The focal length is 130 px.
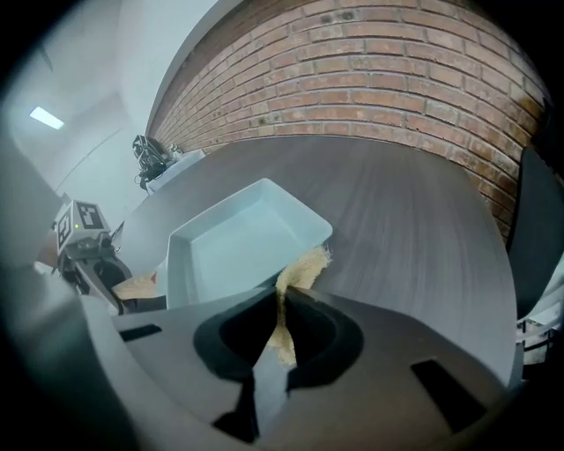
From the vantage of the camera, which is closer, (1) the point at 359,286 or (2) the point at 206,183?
(1) the point at 359,286

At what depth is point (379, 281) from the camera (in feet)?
0.384

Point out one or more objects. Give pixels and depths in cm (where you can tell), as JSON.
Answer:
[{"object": "brick wall", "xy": [370, 80]}, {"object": "pan", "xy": [239, 242], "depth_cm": 19.1}]

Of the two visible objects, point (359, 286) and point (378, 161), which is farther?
point (378, 161)

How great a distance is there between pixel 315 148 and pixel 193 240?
414mm

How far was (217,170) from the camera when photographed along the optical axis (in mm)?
445

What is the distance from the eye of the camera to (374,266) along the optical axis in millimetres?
129

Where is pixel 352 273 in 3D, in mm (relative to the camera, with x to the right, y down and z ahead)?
(79, 57, 131)

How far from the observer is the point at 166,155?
103.7 centimetres

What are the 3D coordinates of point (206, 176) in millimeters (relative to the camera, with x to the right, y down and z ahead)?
(-265, -162, 432)

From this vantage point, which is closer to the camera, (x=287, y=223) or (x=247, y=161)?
(x=287, y=223)

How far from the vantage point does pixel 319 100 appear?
38.1 cm

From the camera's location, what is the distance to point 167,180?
0.877 metres

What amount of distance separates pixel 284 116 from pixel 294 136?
109 mm

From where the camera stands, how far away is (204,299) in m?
0.142

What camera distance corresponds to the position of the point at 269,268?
0.155m

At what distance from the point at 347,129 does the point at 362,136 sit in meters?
0.059

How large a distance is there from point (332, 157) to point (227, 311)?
0.380 metres
